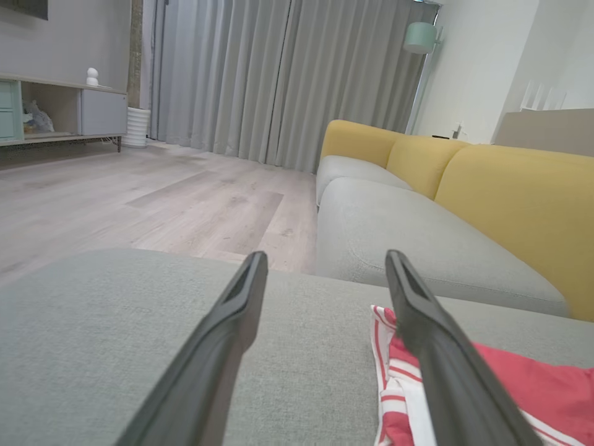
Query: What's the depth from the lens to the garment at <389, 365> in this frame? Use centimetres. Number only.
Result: 25
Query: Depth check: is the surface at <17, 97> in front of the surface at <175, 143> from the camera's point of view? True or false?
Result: true
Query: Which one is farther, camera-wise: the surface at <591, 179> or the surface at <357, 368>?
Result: surface at <591, 179>
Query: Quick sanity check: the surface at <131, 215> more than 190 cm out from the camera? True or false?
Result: false
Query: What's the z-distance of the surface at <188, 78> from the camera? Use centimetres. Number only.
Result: 348
